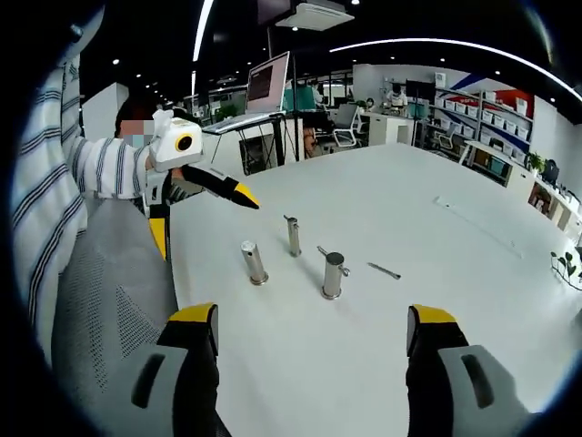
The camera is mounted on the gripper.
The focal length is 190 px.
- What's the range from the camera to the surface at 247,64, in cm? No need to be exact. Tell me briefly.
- The surface at 247,64 sits 376 cm from the camera.
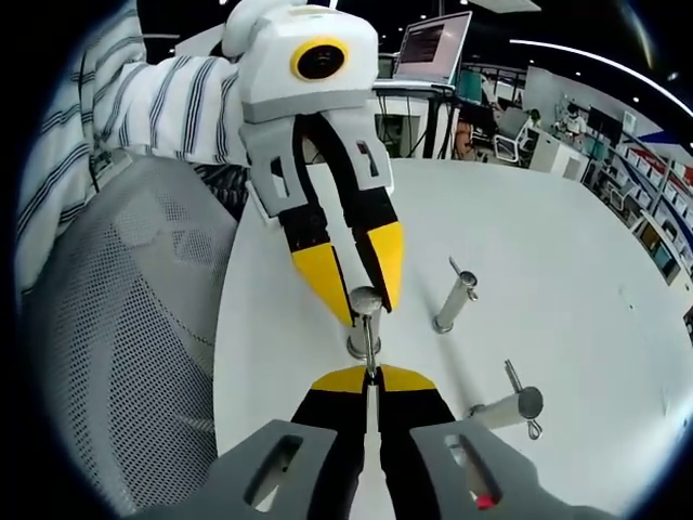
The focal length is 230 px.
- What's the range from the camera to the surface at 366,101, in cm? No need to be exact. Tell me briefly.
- The surface at 366,101 sits 12 cm from the camera.
